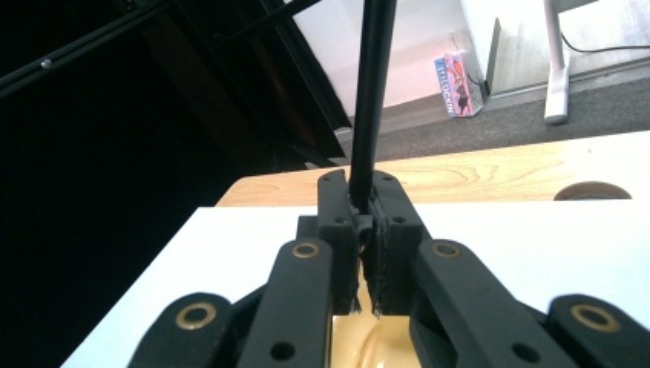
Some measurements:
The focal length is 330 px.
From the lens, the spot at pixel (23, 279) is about 3 ft away.
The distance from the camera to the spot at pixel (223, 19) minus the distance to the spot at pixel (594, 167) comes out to 3 ft.
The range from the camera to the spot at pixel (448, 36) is 5 ft.
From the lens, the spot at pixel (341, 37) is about 5 ft away.
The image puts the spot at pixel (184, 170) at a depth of 4 ft.
